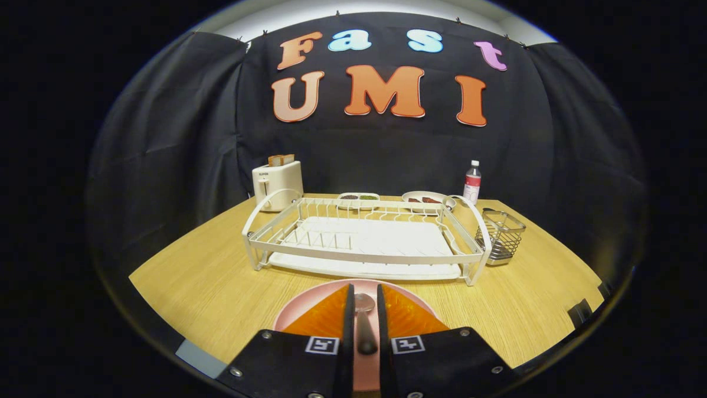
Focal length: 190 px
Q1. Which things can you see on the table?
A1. I can see a dish rack, a toaster with bread in it, a bottle with a pink label, a metal mesh holder, a pink plate and a couple of dishes at the back.

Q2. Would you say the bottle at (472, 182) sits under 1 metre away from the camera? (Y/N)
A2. Y

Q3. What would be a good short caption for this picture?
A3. Gripper facing a dish rack on a table

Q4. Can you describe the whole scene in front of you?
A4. My gripper, with orange fingertips, is over a pink plate at the near edge of a light wooden table. A white dish rack stands in the middle, with a toaster, a bottle, a metal mesh holder and some dishes around it. Black curtains hang behind, with colourful letters reading "Fast UMI".

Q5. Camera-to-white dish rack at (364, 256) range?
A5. 0.26 metres

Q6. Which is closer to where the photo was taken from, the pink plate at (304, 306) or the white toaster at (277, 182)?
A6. the pink plate

